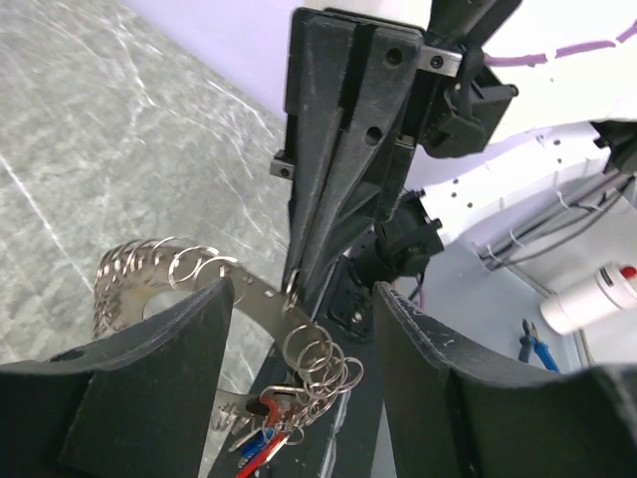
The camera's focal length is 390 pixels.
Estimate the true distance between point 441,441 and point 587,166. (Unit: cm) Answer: 44.9 cm
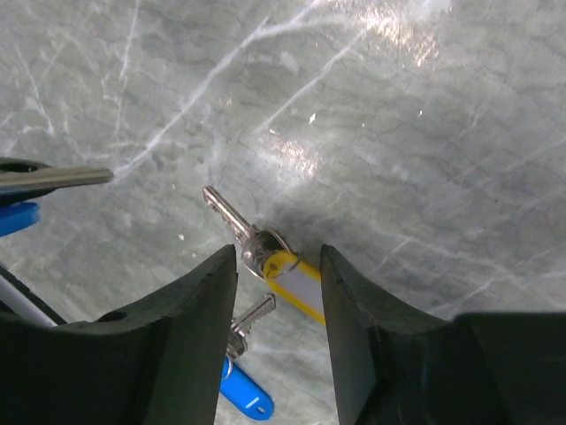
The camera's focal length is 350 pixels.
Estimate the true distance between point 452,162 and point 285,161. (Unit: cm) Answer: 6.4 cm
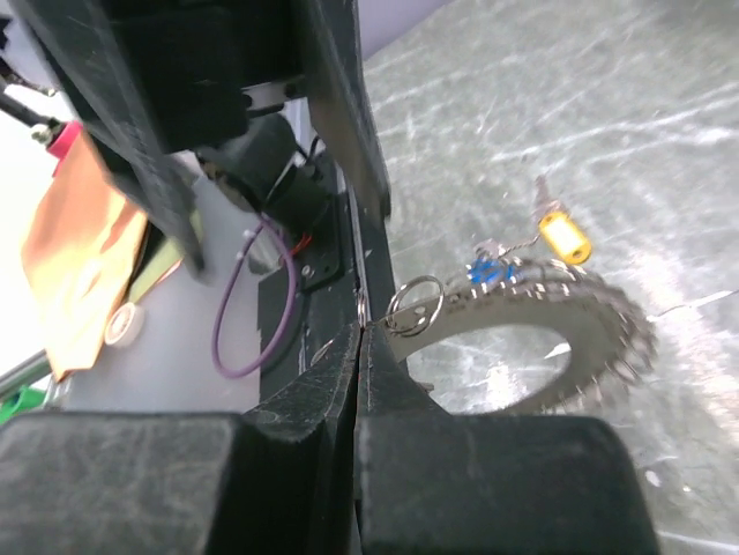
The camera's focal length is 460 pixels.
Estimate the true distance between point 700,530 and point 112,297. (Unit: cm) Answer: 71.6 cm
